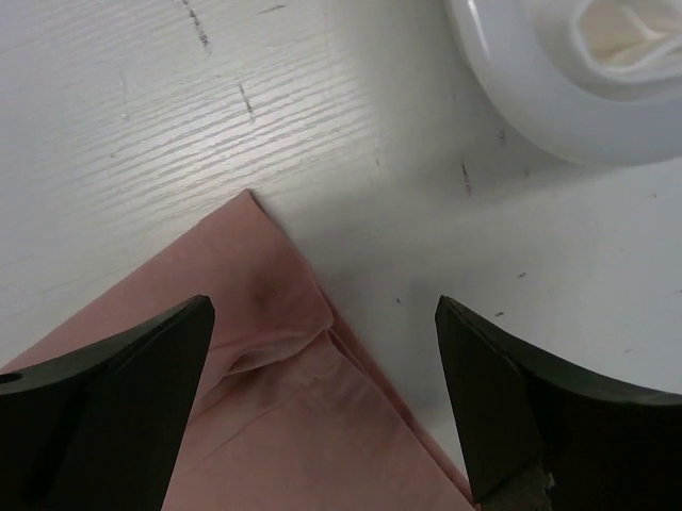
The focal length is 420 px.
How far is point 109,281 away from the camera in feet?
0.624

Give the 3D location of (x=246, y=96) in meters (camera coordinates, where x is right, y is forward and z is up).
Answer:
(-0.041, 0.179, 0.071)

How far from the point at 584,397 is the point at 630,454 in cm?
1.1

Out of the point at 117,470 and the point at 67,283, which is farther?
the point at 67,283

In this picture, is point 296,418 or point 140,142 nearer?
point 140,142

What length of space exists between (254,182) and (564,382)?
0.485 ft

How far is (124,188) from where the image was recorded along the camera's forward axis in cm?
18.3

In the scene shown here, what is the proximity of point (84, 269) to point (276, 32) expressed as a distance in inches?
5.32

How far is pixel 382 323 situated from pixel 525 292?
0.238 ft

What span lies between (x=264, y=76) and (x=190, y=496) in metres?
0.210

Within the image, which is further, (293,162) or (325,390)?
(325,390)

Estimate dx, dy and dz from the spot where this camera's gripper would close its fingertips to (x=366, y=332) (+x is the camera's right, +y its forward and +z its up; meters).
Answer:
(0.018, 0.054, -0.018)

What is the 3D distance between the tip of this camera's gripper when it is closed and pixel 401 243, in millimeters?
63

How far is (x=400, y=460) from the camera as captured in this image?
0.218m

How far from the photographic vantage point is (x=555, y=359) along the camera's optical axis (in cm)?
9.2

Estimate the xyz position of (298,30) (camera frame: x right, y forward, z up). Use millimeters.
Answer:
(-18, 175, 98)

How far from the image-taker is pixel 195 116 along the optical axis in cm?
17.9

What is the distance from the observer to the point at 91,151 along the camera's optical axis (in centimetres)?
17.9

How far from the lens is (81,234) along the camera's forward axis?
0.185 metres

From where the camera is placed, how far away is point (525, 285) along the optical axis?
20.4 cm

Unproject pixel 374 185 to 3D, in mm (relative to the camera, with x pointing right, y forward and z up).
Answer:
(15, 189, 35)

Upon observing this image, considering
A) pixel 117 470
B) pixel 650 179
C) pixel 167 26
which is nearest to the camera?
pixel 117 470

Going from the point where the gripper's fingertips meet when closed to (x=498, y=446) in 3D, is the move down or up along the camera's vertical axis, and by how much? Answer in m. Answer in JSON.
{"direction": "down", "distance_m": 0.025}

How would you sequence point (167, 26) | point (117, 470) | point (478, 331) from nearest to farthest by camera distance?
point (117, 470), point (478, 331), point (167, 26)

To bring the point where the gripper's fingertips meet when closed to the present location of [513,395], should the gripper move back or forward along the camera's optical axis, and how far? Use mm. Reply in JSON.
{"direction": "back", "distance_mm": 64}

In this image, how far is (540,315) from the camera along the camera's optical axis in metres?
0.207

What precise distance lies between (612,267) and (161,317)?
0.672 feet
